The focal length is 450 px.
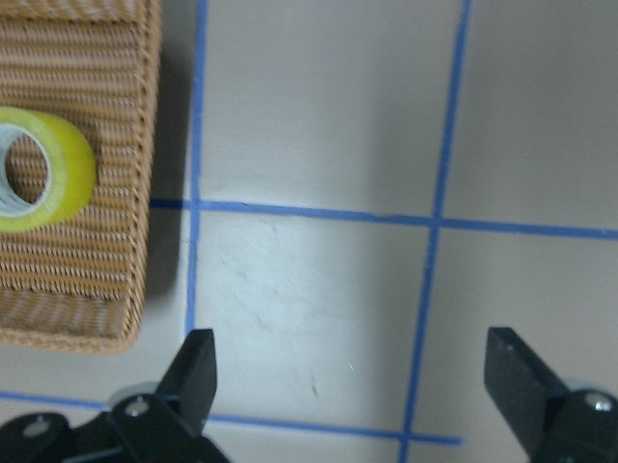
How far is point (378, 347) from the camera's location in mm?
466

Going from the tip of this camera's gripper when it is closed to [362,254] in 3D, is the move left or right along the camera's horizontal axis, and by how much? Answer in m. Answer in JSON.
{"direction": "right", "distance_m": 0.034}

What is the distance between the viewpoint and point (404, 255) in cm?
44.8

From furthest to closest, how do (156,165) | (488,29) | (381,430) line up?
(381,430) → (156,165) → (488,29)

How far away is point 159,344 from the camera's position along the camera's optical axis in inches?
18.86

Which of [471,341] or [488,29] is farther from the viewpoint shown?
[471,341]

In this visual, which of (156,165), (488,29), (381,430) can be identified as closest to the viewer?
(488,29)

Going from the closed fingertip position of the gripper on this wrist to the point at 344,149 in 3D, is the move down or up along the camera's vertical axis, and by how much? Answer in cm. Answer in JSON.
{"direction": "up", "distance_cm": 11.5}

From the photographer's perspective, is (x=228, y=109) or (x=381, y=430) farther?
(x=381, y=430)

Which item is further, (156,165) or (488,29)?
(156,165)

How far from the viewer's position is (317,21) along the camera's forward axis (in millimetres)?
414

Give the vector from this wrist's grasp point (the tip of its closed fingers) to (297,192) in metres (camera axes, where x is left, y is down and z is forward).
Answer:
(0.030, -0.075, 0.284)

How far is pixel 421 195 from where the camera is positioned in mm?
437

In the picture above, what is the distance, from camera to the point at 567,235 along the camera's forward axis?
435mm

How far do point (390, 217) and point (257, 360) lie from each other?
0.205m

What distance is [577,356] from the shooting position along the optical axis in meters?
0.456

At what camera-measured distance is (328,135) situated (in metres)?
0.432

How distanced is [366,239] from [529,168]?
168 mm

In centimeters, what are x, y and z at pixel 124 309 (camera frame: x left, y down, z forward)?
(18.6, 7.7, 43.6)

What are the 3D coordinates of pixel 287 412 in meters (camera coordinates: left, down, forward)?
(0.032, 0.197, 0.485)

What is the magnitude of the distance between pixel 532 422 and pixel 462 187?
0.344 m

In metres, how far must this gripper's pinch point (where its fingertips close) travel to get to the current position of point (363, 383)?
0.340

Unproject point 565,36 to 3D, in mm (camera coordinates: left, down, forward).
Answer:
(-223, -175, 404)

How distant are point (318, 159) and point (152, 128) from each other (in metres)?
0.152

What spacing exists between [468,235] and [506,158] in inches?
3.18

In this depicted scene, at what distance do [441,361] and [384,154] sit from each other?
0.219m

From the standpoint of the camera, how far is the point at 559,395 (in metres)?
0.106
